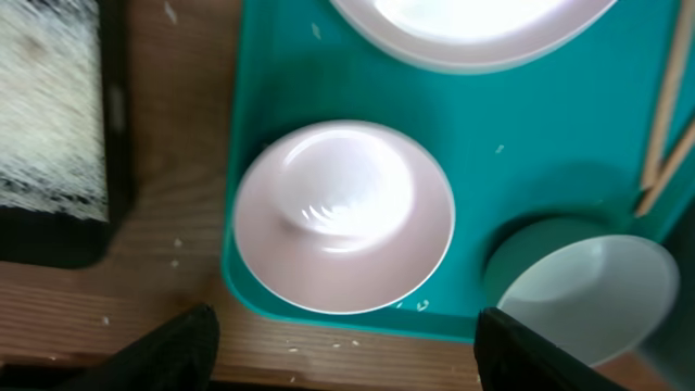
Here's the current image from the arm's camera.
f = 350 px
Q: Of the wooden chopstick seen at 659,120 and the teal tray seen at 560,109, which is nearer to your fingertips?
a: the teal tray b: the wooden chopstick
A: a
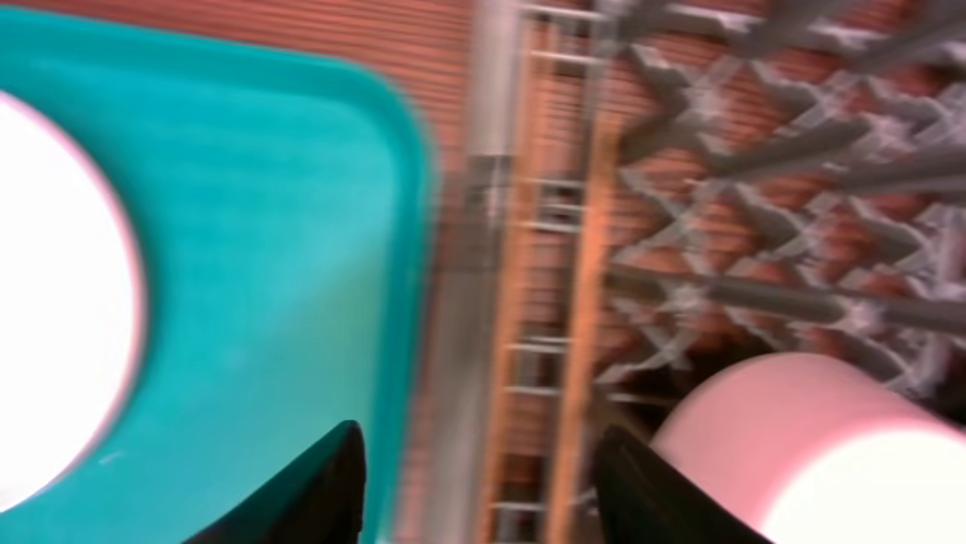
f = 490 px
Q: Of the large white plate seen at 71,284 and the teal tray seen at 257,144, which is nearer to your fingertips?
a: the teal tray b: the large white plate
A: a
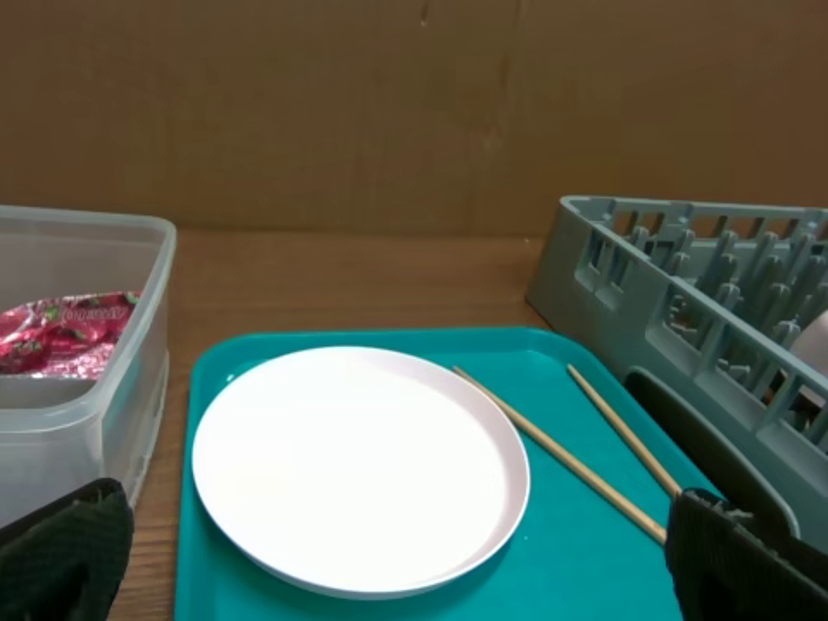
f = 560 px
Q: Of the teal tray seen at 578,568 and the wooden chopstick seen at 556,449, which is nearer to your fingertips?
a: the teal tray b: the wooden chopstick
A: a
